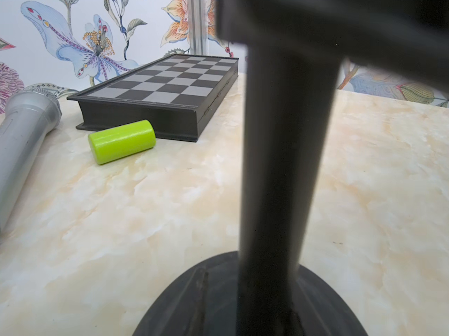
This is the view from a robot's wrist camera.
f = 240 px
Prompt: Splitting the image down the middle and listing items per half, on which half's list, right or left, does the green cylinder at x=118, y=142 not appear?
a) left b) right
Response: b

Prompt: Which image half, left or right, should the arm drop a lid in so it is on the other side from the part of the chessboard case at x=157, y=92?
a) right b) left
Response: a

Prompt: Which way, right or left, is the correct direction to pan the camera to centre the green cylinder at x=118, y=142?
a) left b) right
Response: a

